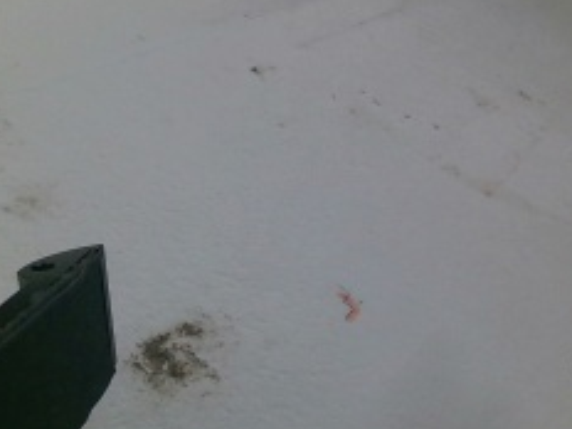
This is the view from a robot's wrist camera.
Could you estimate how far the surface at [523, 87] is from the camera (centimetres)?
Approximately 30.1 cm.
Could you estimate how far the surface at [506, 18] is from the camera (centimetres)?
Approximately 37.6 cm.
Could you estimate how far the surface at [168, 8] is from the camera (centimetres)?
Approximately 29.2 cm.
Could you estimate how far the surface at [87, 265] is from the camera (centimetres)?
Approximately 8.6 cm.
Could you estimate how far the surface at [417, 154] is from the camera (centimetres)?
Approximately 23.4 cm.
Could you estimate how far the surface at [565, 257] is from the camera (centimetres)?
Approximately 20.1 cm.
